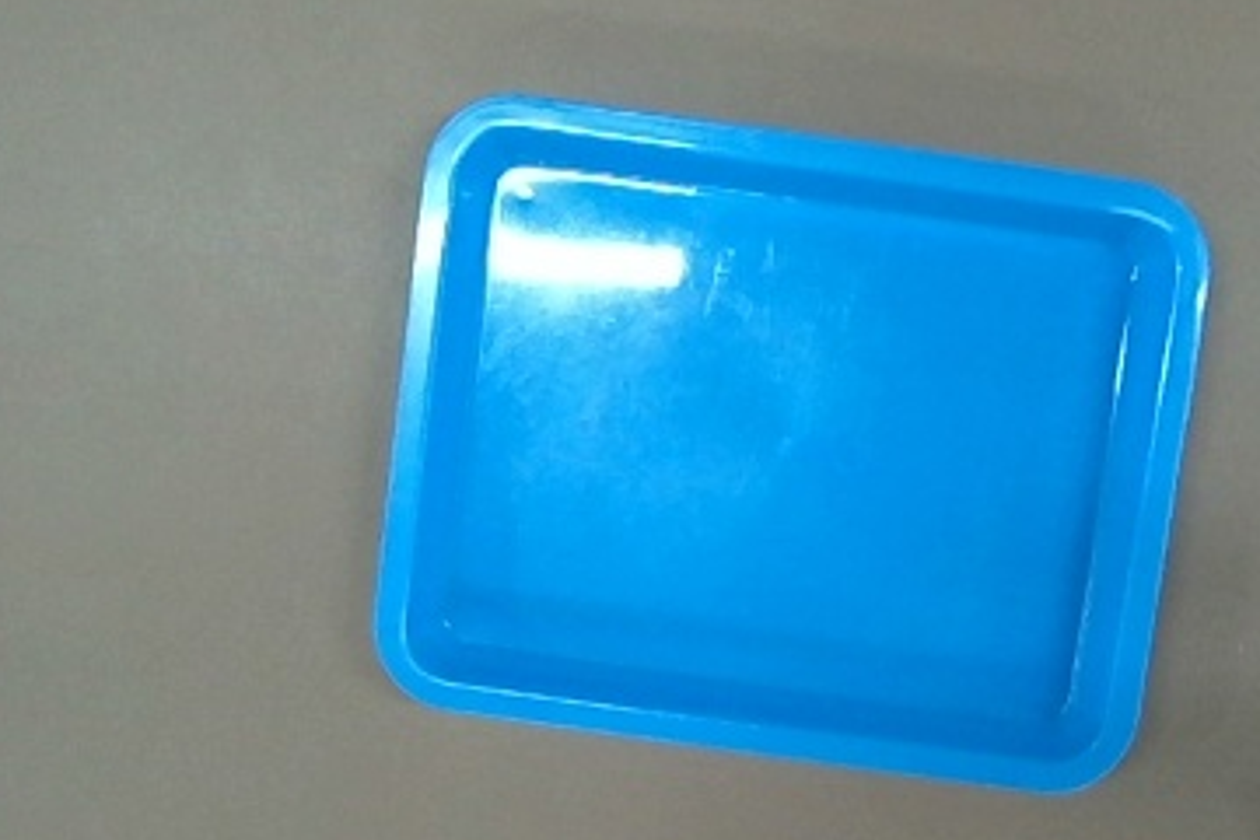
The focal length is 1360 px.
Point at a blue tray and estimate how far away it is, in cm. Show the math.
Location: (785, 428)
Endpoints: (402, 392), (1171, 497)
Apparent size = sqrt((1171 - 402)**2 + (497 - 392)**2) = 776 px
Actual size ~ 33.2 cm
Distance = focal length * actual size / apparent size = 1360 * 33.2 / 776 = 58.2 cm
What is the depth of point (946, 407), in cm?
60.6
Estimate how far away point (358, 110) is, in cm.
59.6
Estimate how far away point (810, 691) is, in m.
0.615
